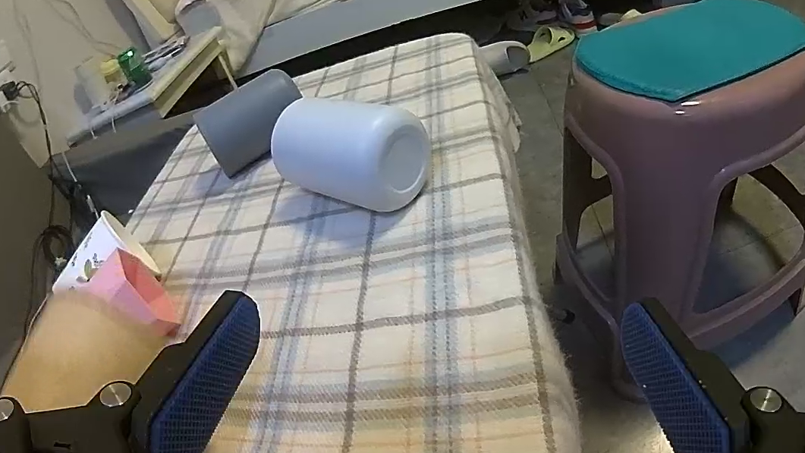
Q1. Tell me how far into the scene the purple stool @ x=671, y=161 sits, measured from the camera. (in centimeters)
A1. 42.2 centimeters.

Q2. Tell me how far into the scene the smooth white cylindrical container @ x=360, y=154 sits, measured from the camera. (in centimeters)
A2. 28.3 centimeters.

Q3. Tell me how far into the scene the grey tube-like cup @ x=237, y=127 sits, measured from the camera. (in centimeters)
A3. 40.3 centimeters.

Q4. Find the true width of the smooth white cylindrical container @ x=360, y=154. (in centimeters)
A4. 6.7 centimeters.

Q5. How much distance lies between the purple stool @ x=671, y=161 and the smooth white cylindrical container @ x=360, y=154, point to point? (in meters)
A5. 0.309 meters.

